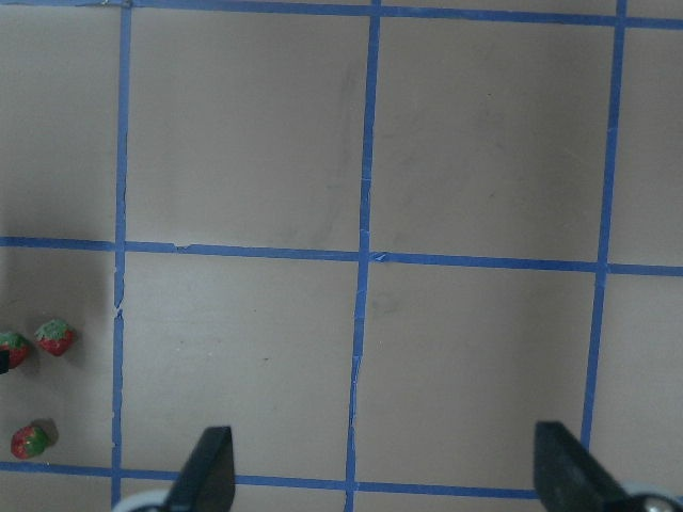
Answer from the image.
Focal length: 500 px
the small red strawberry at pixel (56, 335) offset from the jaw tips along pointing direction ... 315 mm.
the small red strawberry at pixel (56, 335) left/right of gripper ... Left.
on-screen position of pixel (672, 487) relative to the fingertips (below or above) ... Below.
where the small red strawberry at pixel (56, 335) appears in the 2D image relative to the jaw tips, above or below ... Above.
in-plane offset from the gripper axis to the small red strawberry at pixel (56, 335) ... 296 mm left, 52 mm down.
